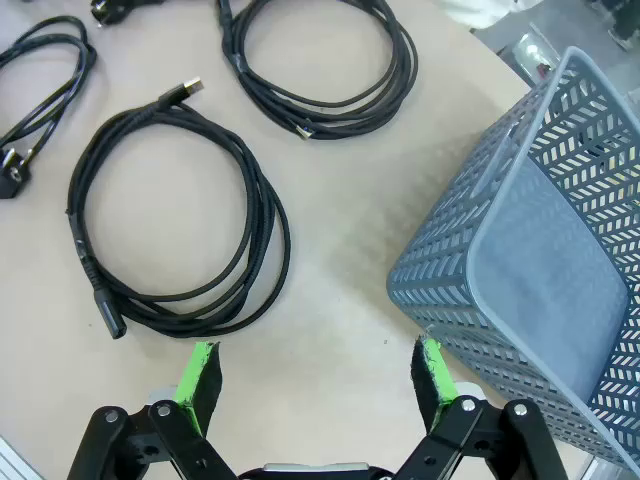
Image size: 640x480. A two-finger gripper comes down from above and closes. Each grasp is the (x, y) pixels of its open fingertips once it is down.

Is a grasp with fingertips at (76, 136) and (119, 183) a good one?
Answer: Yes

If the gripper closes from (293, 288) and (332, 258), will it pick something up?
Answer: No

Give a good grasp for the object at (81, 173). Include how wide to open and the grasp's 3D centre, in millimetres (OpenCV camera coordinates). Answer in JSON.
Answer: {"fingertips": [[226, 181], [268, 157]], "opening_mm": 36, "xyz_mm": [-52, -57, 255]}

